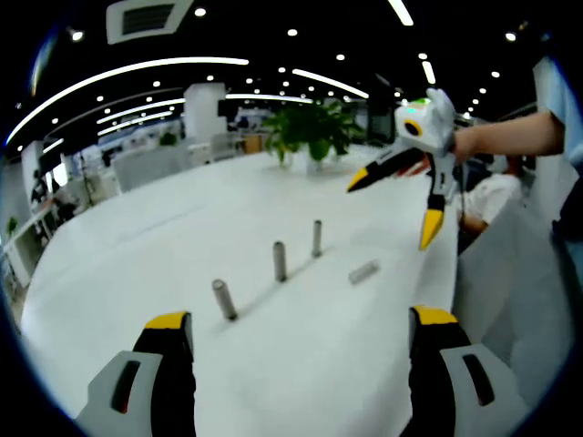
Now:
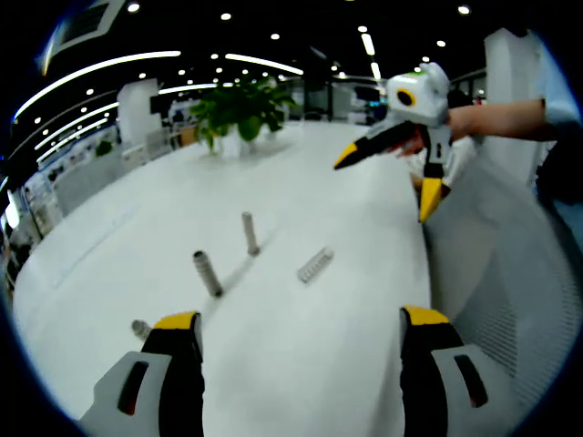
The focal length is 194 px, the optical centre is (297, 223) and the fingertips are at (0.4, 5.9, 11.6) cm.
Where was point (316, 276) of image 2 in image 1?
[363, 280]
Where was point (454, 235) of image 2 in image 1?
[482, 269]
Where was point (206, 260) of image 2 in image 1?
[282, 250]
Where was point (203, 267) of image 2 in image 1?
[279, 255]
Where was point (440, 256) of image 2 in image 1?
[468, 287]
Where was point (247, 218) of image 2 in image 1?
[317, 224]
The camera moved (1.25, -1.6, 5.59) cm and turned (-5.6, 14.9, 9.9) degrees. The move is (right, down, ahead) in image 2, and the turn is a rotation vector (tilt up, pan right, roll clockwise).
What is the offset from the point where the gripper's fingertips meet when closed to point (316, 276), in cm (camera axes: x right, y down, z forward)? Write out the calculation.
Same point in image 1: (363, 280)
Lens distortion: too large to triangulate
Depth ≈ 20.6 cm
Right of the camera ≈ 2.1 cm
Down from the camera ≈ 5.8 cm
Offset = (right, down, depth) - fingertips = (2.1, 5.8, 20.6) - (0.4, 5.9, 11.6) = (1.7, -0.1, 9.0) cm
Between the fingers? no
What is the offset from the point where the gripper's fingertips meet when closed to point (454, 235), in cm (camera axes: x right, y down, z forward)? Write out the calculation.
Same point in image 1: (482, 269)
Lens distortion: too large to triangulate
Depth ≈ 19.9 cm
Right of the camera ≈ 21.3 cm
Down from the camera ≈ 1.6 cm
Offset = (right, down, depth) - fingertips = (21.3, 1.6, 19.9) - (0.4, 5.9, 11.6) = (20.9, -4.3, 8.3) cm
Between the fingers? no
